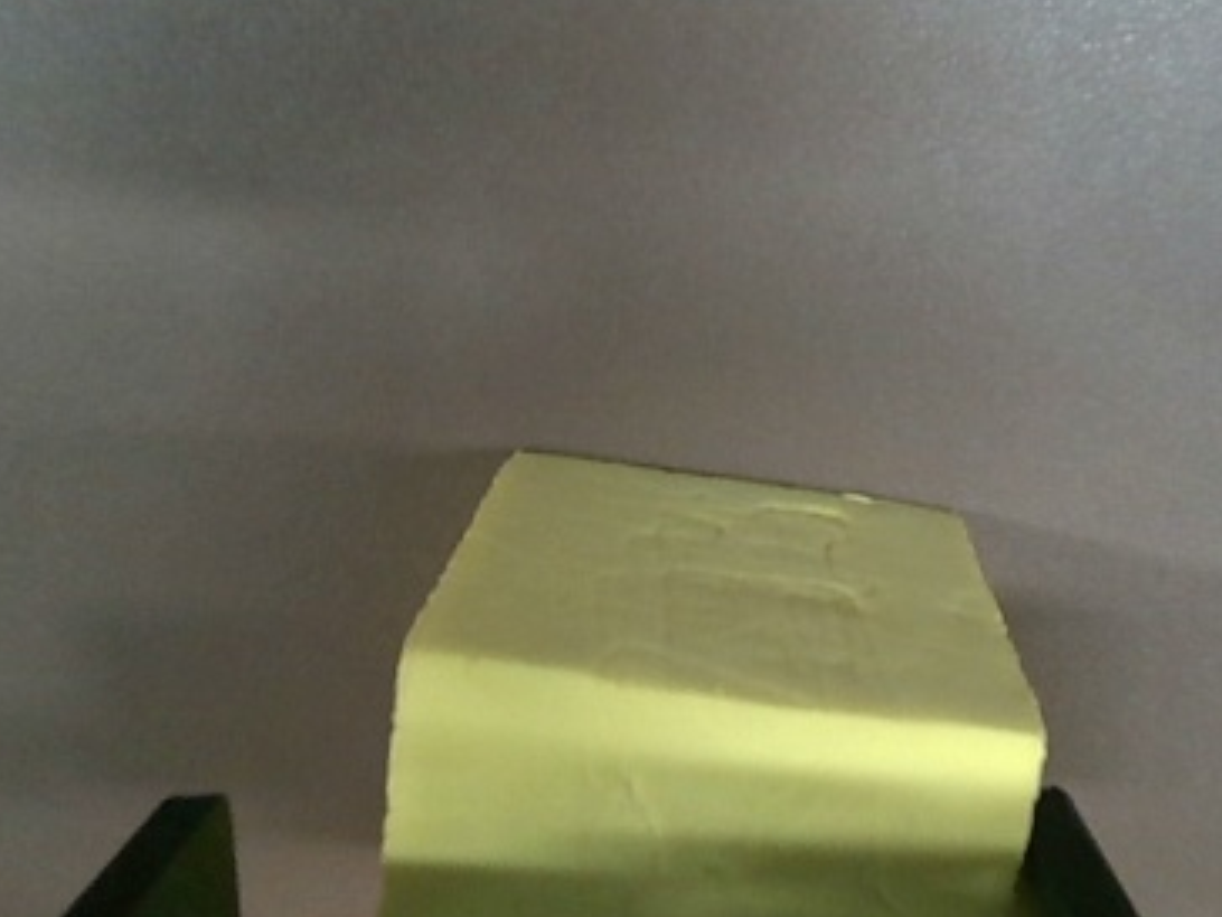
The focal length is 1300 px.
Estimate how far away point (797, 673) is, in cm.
12.5
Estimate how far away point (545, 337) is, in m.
0.172
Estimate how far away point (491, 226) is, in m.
0.168
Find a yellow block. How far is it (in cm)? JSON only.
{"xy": [716, 730], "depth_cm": 11.8}
